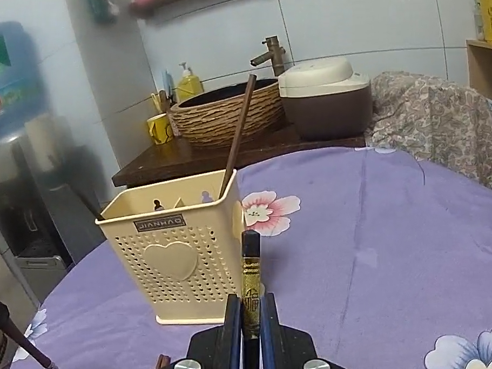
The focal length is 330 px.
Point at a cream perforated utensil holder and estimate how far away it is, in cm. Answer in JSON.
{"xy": [177, 249], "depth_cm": 31.5}
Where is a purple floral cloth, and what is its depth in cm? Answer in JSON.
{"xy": [442, 286], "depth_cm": 32.1}
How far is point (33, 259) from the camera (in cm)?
103.6
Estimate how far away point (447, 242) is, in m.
0.374
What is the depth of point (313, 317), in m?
0.343
